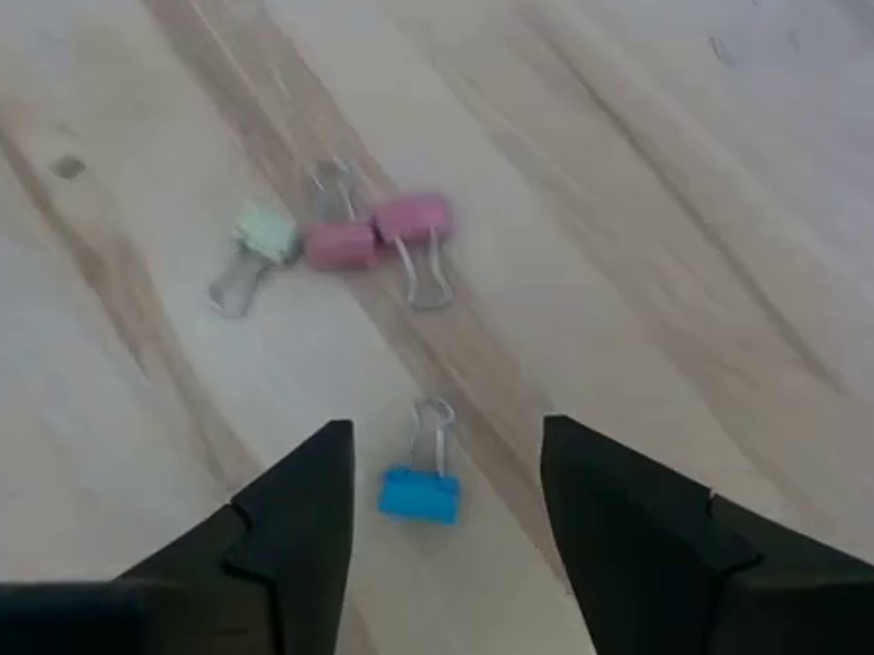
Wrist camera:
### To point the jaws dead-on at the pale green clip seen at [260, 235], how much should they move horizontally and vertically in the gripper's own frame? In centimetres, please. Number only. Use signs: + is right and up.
[-3.7, +2.8]

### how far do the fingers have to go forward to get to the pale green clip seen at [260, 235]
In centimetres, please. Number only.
4.0

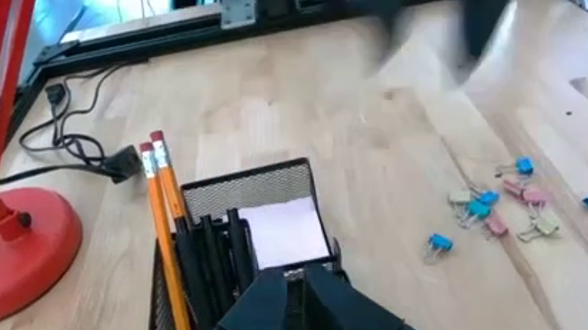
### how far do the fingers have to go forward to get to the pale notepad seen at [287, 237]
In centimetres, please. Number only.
22.4

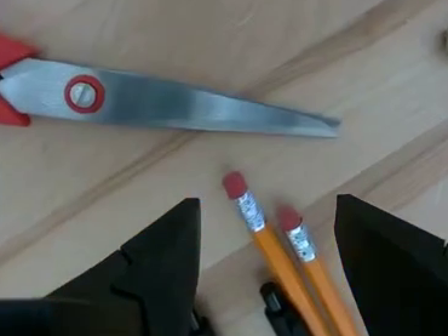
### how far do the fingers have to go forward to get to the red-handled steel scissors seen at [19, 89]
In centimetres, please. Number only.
1.8

